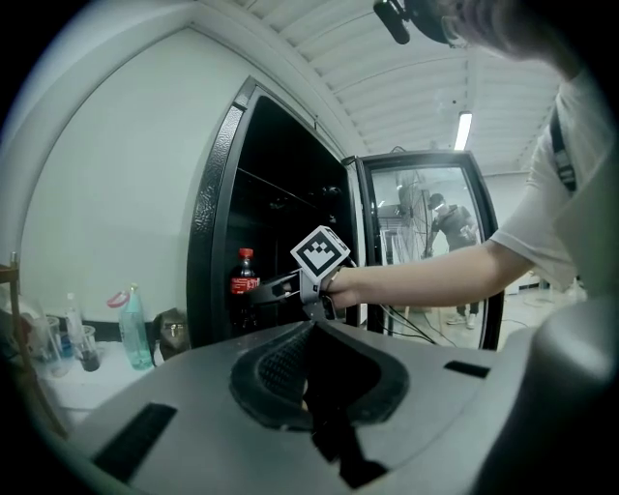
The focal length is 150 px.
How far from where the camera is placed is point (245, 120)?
0.151 meters

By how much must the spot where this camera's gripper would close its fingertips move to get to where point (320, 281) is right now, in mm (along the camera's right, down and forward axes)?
(6, -1, 105)

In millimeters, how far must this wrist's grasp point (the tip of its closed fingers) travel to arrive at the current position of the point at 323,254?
119

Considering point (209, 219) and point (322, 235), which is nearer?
point (209, 219)

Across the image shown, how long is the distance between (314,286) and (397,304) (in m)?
0.141

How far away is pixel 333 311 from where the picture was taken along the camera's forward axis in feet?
0.785

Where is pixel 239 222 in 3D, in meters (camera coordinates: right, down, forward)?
(-0.242, -0.082, 0.457)

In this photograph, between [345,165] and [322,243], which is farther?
[345,165]

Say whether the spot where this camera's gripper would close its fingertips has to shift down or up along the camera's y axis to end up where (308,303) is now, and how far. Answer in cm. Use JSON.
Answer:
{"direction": "down", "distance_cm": 3.7}

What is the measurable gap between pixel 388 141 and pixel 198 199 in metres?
3.115

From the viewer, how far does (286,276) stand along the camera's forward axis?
0.782ft

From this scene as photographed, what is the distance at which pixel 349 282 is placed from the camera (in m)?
0.229

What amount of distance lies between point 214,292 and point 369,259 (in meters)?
0.339

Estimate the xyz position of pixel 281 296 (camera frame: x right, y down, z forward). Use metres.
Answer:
(-0.050, 0.083, 0.237)

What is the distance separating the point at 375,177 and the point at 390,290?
0.343 m

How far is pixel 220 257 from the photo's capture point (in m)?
0.125

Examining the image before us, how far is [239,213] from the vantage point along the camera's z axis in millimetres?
455

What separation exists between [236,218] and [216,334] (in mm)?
415

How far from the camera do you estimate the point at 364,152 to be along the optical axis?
232.9 cm

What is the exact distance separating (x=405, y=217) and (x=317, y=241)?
308 millimetres

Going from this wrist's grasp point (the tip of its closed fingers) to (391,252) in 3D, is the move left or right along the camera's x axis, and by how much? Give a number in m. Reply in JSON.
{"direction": "right", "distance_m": 0.214}

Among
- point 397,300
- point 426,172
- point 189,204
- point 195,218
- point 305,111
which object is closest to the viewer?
point 195,218

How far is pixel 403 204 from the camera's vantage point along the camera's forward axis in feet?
1.217

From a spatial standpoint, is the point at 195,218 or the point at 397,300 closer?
the point at 195,218

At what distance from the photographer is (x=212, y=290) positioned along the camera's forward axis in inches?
4.56

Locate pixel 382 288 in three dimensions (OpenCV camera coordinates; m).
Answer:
(0.113, 0.066, 0.215)

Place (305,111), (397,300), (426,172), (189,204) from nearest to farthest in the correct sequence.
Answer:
(397,300), (426,172), (189,204), (305,111)
